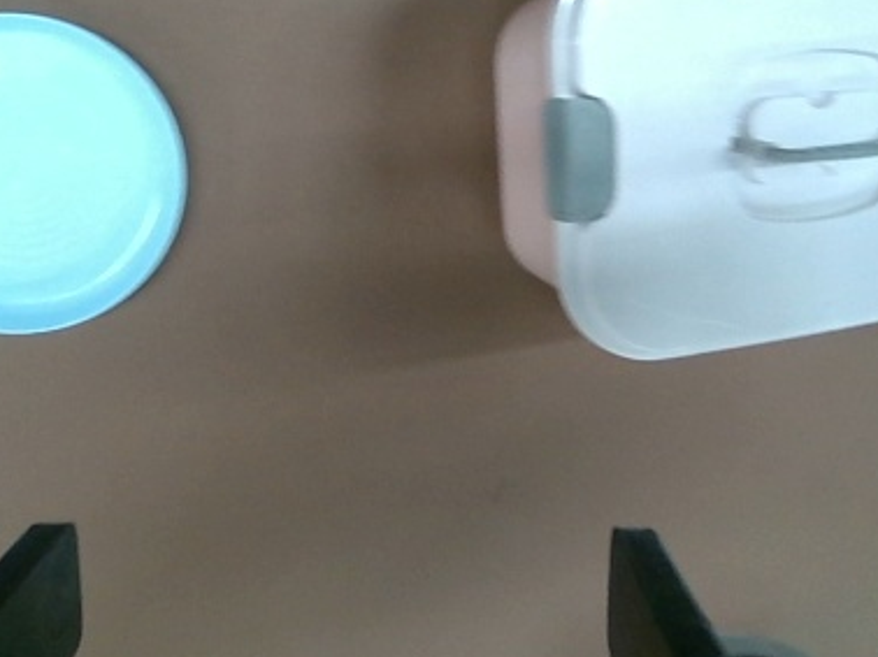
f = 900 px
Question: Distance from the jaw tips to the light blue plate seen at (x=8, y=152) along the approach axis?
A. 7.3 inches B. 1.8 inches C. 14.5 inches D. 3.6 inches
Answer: C

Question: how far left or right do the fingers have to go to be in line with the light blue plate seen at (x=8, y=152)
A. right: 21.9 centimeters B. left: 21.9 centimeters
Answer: B

